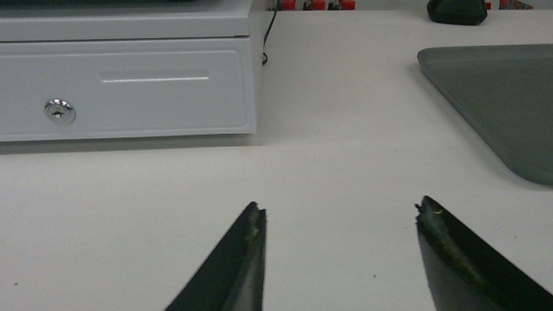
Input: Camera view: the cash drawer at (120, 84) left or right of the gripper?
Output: left
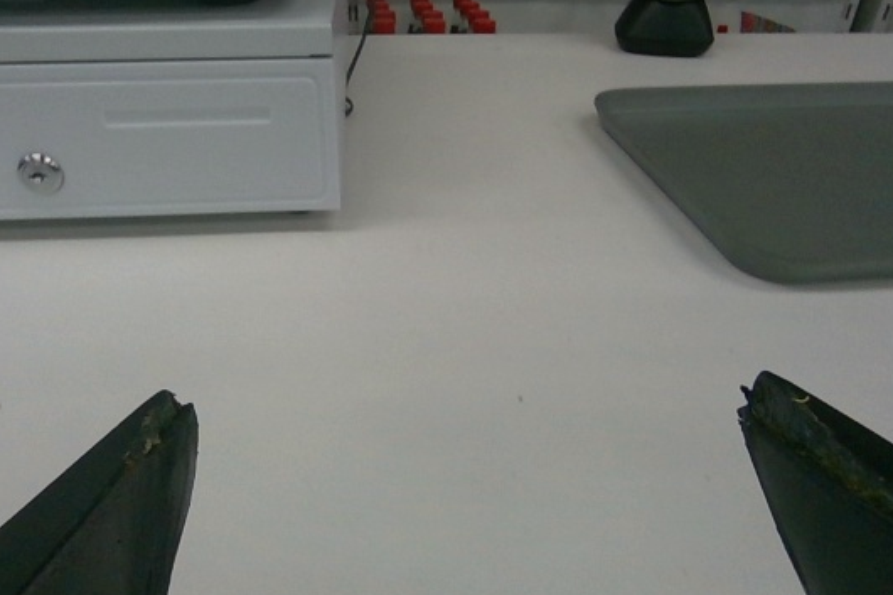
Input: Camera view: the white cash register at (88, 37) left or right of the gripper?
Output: left
